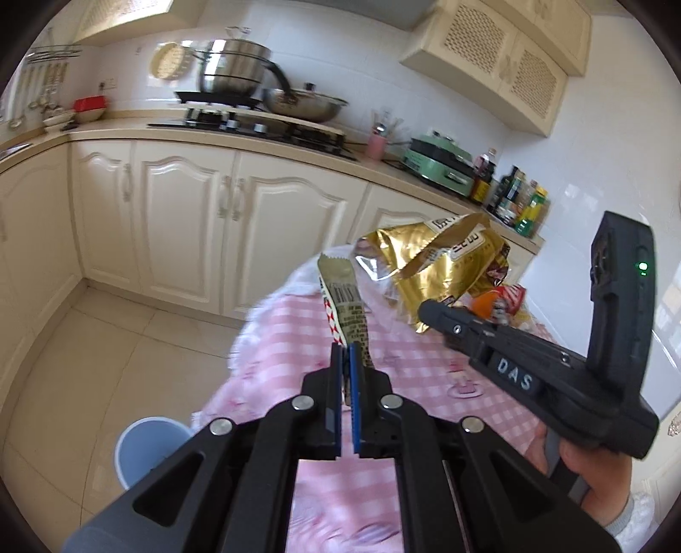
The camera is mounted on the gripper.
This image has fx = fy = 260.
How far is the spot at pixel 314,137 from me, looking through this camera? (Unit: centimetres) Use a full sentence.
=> The camera is separated from the spot at pixel 314,137 by 90.9 centimetres.
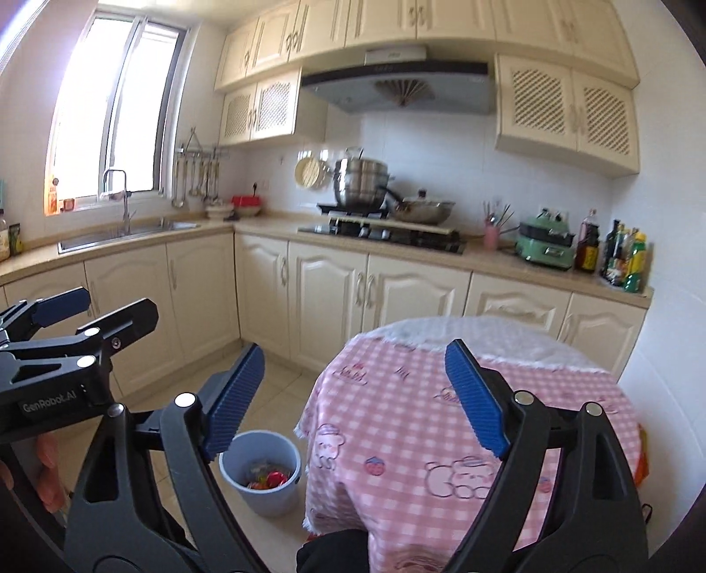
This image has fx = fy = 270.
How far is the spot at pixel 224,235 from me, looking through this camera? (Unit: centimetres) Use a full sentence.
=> The camera is separated from the spot at pixel 224,235 by 134.3 centimetres.
